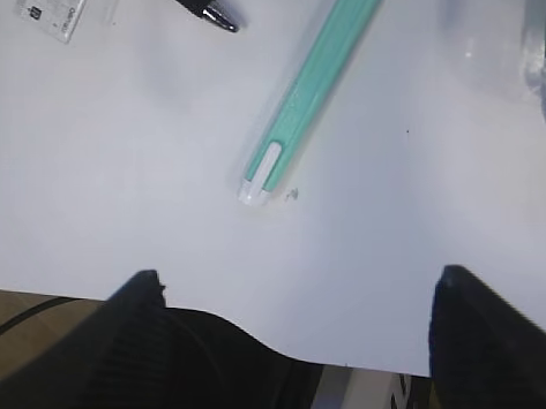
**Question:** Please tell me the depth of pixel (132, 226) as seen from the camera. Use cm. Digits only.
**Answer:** 31.9

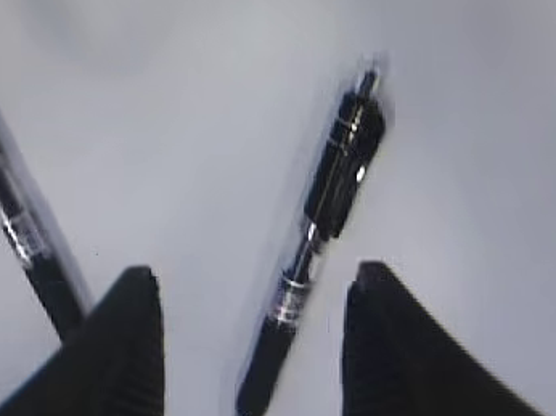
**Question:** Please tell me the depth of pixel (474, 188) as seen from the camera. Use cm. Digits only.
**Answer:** 25.1

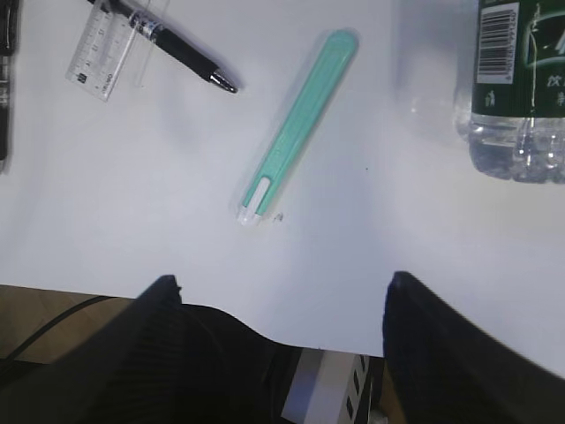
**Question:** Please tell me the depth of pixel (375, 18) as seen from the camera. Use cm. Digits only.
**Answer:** 23.2

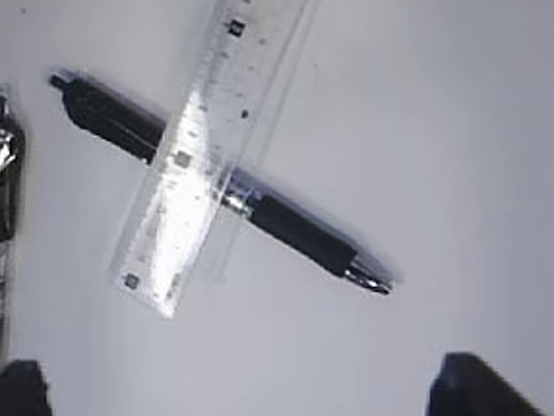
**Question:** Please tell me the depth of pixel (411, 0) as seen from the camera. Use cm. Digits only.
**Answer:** 30.4

